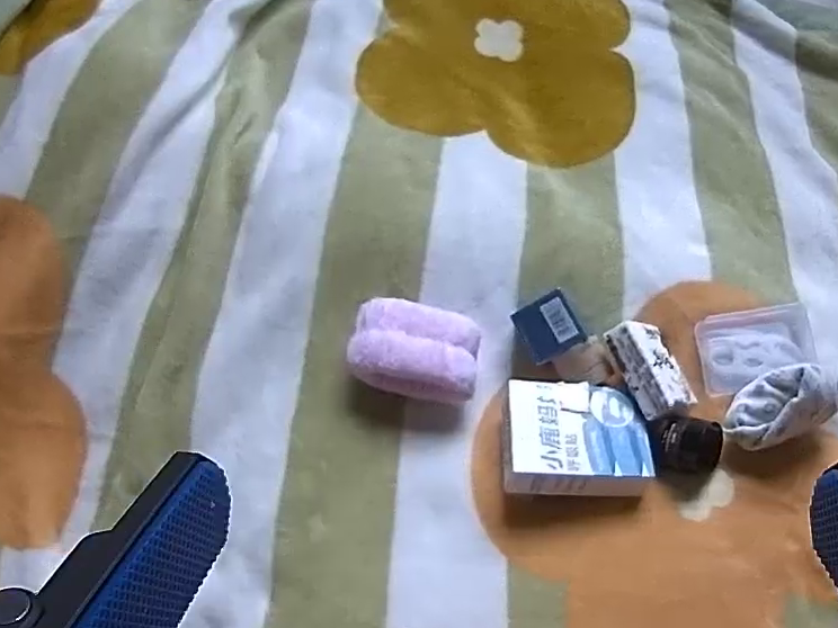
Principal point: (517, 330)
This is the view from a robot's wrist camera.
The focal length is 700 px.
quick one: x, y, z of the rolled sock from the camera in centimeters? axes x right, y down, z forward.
(15.7, 8.3, 39.6)
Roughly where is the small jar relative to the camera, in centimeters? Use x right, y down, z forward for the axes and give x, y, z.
(9.9, 10.5, 39.7)
